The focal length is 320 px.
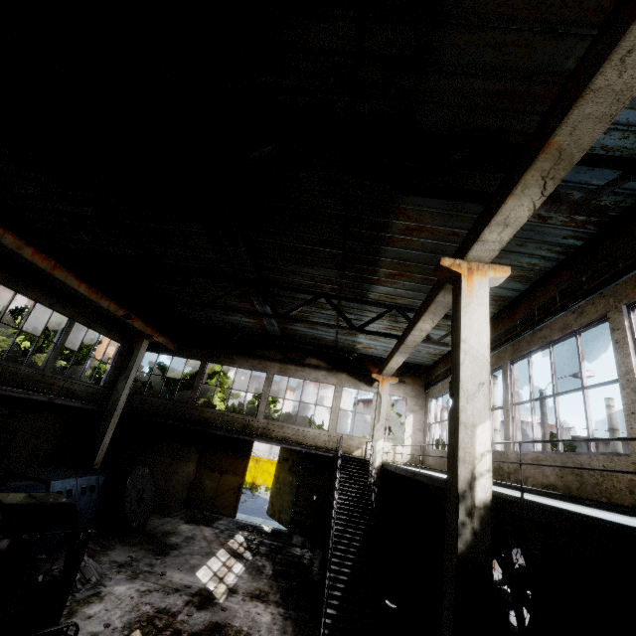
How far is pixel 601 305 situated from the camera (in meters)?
6.41

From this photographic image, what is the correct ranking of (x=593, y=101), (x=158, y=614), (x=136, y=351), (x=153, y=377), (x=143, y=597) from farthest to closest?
(x=153, y=377), (x=136, y=351), (x=143, y=597), (x=158, y=614), (x=593, y=101)

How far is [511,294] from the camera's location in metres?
9.77

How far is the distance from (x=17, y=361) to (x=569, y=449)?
52522mm

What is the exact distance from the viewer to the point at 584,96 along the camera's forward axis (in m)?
3.13

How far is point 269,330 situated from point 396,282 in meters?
9.54

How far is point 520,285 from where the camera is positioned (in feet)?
30.3

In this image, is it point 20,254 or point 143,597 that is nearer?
point 143,597

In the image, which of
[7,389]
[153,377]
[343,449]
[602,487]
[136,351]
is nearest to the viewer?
[602,487]

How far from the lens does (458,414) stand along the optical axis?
4.90 m

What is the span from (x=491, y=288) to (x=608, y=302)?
11.6 ft

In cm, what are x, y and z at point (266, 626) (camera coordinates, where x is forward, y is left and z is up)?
(764, 123, -741)

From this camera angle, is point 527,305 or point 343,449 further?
point 343,449

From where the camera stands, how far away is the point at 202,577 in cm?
940

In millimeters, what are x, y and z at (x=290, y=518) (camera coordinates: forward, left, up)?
(16250, 1396, -10232)

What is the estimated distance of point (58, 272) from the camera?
35.8 ft

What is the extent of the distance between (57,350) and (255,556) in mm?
12596

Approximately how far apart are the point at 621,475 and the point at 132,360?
17730mm

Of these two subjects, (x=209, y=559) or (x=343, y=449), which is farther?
(x=343, y=449)

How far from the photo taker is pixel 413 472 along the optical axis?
30.5 feet

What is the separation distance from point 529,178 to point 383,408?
12.1 m

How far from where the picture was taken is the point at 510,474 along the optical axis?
862cm

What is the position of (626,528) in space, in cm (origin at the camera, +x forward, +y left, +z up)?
(256, -249, -169)
